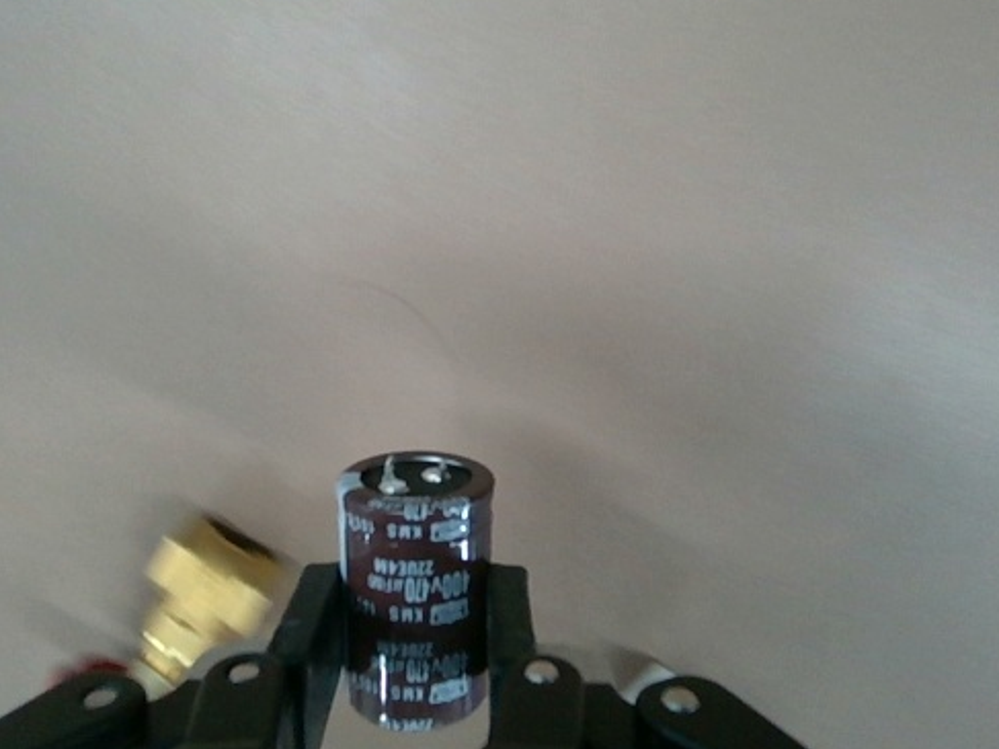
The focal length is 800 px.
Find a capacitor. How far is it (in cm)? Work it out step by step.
Position in the image: (409, 548)
Edge pixels: (416, 452), (416, 729)
Size in pixels = 729 - 452 = 277 px
Physical size: about 5.2 cm
Depth = focal length * physical size / size in pixels = 800 * 5.2 / 277 = 15.0 cm
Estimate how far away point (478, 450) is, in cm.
25.3
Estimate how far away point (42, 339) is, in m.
0.256
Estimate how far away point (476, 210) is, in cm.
23.9
